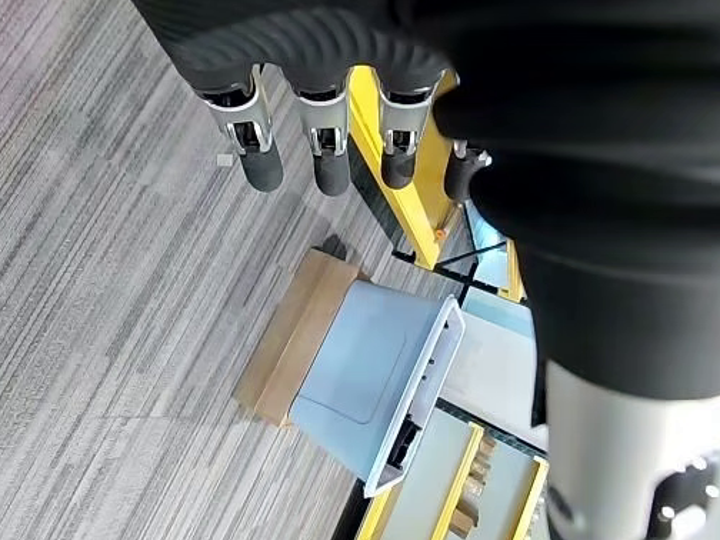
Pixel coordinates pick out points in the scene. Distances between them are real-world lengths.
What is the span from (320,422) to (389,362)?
204mm

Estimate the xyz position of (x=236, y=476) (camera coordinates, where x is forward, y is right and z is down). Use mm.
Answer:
(1168, -325, 544)

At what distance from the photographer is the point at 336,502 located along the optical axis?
1.858 meters

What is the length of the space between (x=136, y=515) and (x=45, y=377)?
1.401 feet

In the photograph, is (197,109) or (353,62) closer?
(353,62)

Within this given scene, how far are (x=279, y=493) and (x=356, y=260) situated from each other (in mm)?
783

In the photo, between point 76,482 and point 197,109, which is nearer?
point 197,109

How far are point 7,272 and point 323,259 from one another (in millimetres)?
619

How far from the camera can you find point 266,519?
4.571ft

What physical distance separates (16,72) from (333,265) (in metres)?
0.681

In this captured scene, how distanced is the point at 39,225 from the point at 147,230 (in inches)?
5.89

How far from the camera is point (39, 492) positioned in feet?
2.321

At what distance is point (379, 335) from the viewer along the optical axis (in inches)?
38.77

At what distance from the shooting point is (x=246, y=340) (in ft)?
3.273

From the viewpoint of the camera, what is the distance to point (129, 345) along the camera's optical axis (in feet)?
2.469

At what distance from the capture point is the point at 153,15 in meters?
0.084

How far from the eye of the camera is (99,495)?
810 mm

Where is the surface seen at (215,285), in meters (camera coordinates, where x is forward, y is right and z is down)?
(0.862, -0.281, 0.029)

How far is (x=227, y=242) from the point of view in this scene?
84.8 cm

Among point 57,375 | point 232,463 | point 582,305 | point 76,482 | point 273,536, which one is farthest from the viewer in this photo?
point 273,536

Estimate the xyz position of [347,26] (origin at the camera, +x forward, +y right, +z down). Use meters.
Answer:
(0.080, -0.002, -0.043)

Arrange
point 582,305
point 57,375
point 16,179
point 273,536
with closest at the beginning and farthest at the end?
point 582,305
point 16,179
point 57,375
point 273,536

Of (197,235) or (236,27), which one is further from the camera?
(197,235)
